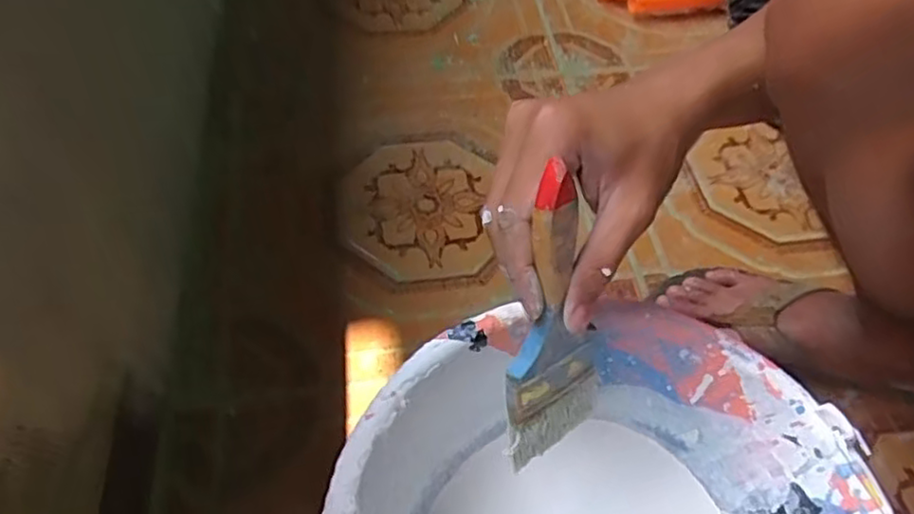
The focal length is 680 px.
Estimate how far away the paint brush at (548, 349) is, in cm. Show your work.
Edge pixels: (552, 157), (552, 446)
Physical size across the view ≈ 14.5 cm
Apparent size = 446 - 157 = 289 px
Distance from the camera = focal length * physical size / apparent size = 680 * 14.5 / 289 = 34.1 cm
